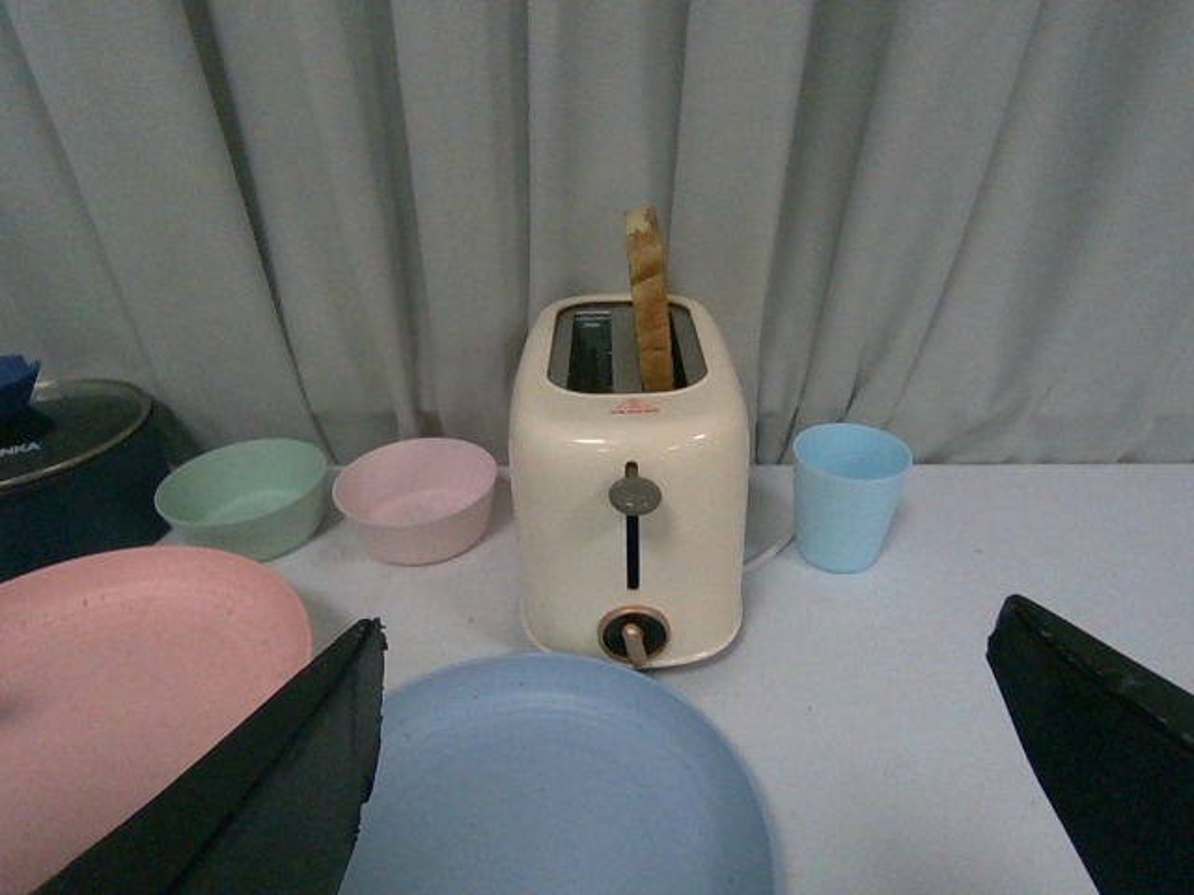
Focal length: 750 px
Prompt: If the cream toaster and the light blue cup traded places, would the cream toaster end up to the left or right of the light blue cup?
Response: right

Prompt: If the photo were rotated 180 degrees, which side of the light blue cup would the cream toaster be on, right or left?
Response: right

